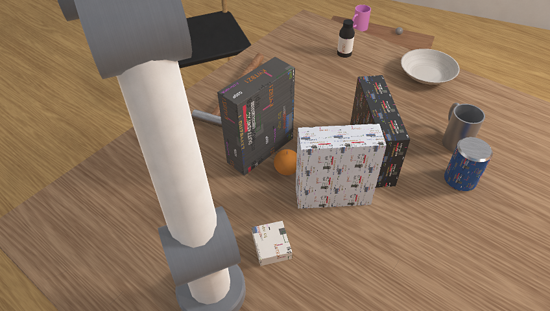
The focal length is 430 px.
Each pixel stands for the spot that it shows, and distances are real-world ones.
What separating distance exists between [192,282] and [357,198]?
40.6cm

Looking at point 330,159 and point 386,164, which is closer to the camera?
point 330,159

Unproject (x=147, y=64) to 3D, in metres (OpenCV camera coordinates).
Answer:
(-0.147, -0.105, 0.496)

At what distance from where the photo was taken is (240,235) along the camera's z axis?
3.005 ft

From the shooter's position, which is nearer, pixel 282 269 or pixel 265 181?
pixel 282 269

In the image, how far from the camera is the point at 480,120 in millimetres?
1032

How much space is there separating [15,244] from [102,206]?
0.608ft

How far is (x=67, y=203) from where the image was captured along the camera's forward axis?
979 millimetres

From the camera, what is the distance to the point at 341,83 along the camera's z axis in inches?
49.73

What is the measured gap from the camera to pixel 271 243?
2.856 ft

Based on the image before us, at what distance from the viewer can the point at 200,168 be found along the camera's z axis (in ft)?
1.990

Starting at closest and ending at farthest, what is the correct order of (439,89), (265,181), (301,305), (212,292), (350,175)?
(212,292) → (301,305) → (350,175) → (265,181) → (439,89)

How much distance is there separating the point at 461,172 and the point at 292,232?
15.56 inches

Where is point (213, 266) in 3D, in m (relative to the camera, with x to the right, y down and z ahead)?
(-0.096, 0.173, 0.668)

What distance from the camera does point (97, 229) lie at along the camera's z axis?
93.0 cm

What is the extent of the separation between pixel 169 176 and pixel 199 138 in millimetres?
542

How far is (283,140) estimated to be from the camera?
1.081 m
